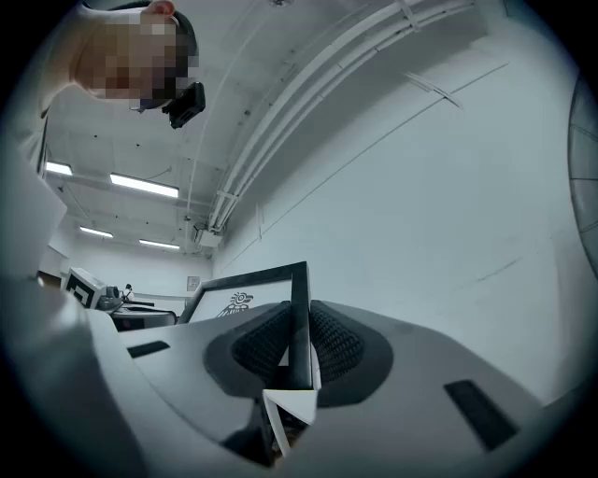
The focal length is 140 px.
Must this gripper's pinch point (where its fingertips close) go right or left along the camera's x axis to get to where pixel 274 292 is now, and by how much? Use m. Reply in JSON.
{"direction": "left", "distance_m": 0.018}

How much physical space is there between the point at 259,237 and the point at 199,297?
2025 millimetres

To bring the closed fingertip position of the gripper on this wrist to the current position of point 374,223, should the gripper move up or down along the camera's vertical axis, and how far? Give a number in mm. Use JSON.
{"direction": "up", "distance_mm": 136}

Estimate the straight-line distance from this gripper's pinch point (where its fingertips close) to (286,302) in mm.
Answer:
5

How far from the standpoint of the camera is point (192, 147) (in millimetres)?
1957

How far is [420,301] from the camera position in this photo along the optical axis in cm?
58.0

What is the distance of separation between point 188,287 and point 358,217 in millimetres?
5906

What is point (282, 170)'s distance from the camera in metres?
1.905

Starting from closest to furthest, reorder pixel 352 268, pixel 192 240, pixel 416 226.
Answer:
pixel 416 226
pixel 352 268
pixel 192 240

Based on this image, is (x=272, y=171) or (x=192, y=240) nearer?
(x=272, y=171)

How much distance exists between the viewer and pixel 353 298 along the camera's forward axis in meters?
0.890

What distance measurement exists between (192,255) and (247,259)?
4.119 m

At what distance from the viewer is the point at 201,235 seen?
3208mm

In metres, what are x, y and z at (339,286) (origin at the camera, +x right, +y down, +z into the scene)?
(0.291, 0.372, 0.990)

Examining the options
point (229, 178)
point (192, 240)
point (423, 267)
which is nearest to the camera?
point (423, 267)

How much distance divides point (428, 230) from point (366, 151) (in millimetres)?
756

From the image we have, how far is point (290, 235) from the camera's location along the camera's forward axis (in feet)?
5.057

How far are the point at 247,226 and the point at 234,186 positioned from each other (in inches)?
32.05

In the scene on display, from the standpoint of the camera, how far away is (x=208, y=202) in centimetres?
314.9

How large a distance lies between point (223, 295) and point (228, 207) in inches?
99.95

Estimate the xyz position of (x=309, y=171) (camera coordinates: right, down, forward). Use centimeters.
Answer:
(10.3, -70.8, 145.9)

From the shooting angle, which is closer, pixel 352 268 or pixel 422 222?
pixel 422 222

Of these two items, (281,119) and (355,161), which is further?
(281,119)

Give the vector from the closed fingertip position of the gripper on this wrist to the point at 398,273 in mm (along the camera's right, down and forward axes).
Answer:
(577, 163, 602)

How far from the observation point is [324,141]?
1345 millimetres

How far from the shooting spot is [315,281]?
1175 millimetres

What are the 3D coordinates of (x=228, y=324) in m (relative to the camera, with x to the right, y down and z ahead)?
(-0.040, 0.049, 0.066)
